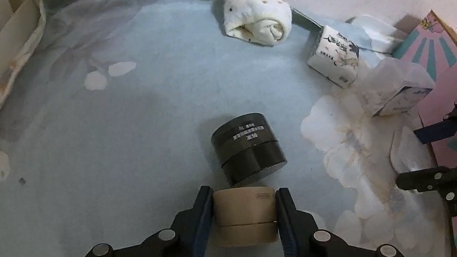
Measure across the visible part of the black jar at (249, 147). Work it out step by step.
Actual size ~ 4.0 cm
Edges: (219, 162), (274, 135)
Size in the image = sqrt((274 - 219)**2 + (162 - 135)**2) = 61 px
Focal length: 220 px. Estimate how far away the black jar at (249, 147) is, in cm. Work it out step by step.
Depth = focal length * actual size / size in the image = 220 * 4.0 / 61 = 14.4 cm
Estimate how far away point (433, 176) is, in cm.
13.8
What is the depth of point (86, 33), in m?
0.164
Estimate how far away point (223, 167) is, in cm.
14.4
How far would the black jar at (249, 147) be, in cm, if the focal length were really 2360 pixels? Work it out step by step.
Depth = focal length * actual size / size in the image = 2360 * 4.0 / 61 = 154.8 cm
